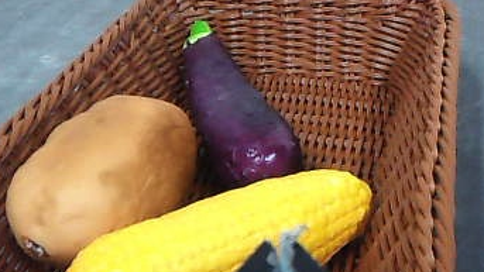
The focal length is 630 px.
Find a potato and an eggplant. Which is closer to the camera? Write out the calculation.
Potato: at (103, 174), depth ≈ 24.4 cm
Eggplant: at (236, 120), depth ≈ 29.3 cm
Depths: 24.4 < 29.3
Closer to the camera: potato
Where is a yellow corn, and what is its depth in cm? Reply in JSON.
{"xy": [208, 247], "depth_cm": 22.9}
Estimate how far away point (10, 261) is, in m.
0.258
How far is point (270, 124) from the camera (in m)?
0.290
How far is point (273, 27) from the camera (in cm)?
40.5
